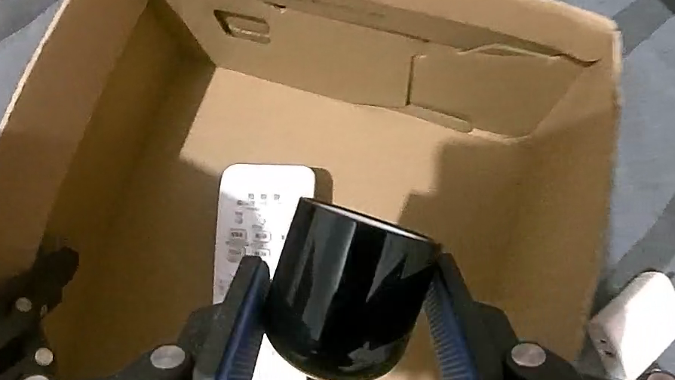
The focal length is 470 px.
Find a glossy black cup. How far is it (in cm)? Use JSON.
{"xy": [348, 289], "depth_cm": 10.5}
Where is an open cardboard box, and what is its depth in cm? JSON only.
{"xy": [603, 198], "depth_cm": 12.6}
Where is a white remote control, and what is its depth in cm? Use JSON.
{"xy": [254, 220], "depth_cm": 21.6}
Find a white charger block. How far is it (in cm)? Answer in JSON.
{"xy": [641, 324], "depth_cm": 19.8}
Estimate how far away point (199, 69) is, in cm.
27.0
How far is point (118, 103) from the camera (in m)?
0.209
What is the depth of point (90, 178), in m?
0.200
